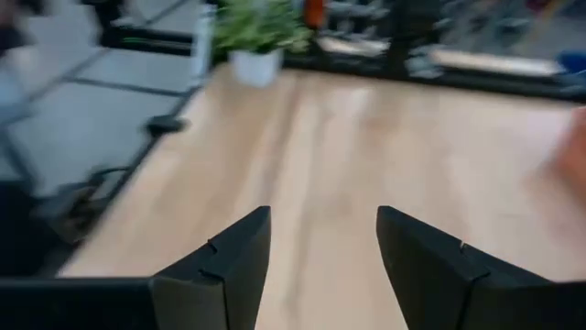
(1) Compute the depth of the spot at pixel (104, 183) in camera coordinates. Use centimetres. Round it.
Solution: 35 cm.
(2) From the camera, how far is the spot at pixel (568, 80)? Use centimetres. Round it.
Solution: 59 cm.
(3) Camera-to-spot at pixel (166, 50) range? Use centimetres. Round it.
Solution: 61 cm.
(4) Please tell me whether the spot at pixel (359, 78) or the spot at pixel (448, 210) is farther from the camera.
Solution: The spot at pixel (359, 78).
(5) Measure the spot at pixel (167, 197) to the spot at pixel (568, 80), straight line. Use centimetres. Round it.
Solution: 76 cm.
